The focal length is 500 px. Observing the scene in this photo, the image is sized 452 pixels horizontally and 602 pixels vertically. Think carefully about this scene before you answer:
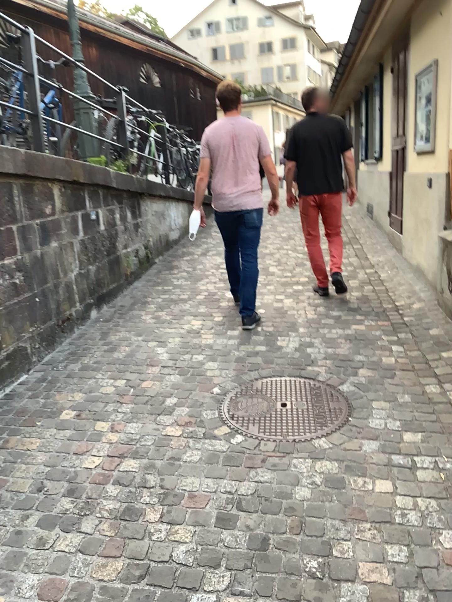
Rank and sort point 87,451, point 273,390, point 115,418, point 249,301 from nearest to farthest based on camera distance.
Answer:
point 87,451
point 115,418
point 273,390
point 249,301

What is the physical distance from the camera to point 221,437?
2572 mm

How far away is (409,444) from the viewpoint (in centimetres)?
241

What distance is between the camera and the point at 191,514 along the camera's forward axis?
2049 millimetres

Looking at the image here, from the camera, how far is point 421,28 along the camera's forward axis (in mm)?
4523

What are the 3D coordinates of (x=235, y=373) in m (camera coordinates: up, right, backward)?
(-0.48, 0.06, -3.26)

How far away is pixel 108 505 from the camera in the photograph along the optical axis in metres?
2.13

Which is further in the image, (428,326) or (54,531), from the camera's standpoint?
(428,326)

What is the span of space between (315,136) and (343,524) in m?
3.24

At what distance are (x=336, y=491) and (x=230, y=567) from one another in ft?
1.93

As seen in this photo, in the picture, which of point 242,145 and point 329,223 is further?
point 329,223

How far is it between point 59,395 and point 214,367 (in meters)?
1.00

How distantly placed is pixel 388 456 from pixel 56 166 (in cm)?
303

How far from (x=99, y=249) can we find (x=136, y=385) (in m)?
1.96

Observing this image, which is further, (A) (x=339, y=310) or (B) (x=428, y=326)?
(A) (x=339, y=310)

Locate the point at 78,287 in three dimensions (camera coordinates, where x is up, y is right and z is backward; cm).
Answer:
(10, -125, -423)

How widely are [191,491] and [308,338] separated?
1811 mm

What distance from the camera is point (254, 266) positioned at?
13.5 feet

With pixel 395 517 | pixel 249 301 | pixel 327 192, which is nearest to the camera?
pixel 395 517

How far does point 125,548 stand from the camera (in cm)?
190

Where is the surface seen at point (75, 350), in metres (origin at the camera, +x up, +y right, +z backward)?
(-0.38, -1.14, -3.77)

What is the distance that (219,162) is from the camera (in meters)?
3.80

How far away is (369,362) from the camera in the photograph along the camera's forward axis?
3.29 meters
